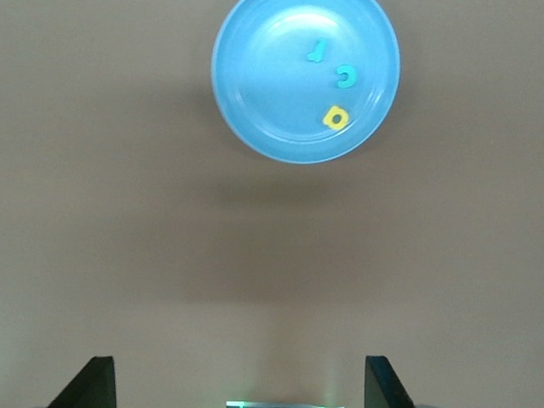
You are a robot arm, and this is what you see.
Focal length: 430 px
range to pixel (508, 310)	595 millimetres
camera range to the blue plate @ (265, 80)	470 millimetres
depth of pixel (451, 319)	605 millimetres
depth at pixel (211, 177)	523 millimetres
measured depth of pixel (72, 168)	522 millimetres
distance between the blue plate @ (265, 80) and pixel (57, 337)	493 millimetres
